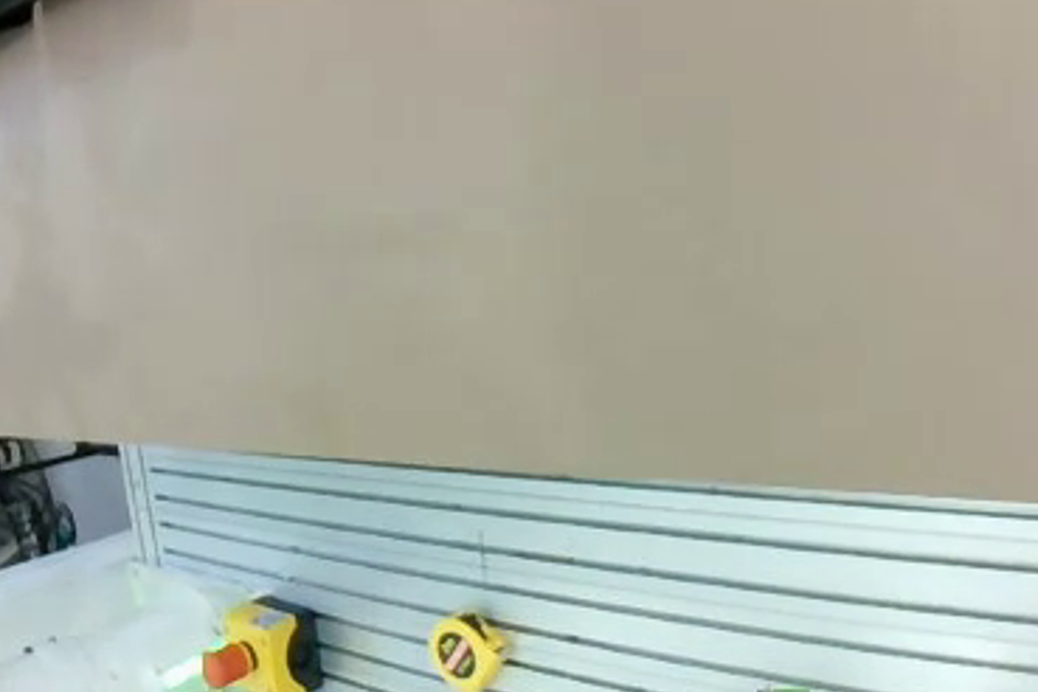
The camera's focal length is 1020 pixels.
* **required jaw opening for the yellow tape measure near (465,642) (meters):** 0.061
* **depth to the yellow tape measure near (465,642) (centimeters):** 77.4
